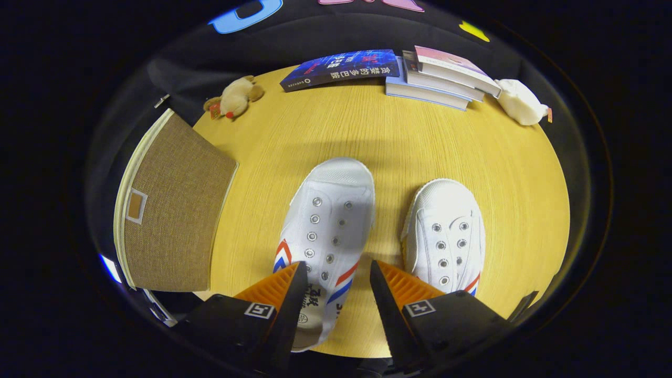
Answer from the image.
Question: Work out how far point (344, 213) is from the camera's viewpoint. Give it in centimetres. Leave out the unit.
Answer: 15.8

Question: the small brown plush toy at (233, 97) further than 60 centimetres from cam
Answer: No

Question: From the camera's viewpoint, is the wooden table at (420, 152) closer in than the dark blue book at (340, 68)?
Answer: Yes

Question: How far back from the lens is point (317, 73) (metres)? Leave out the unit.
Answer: 0.270

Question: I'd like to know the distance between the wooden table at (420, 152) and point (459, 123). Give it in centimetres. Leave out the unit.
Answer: 12.4

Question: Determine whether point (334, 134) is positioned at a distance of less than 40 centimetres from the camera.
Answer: Yes

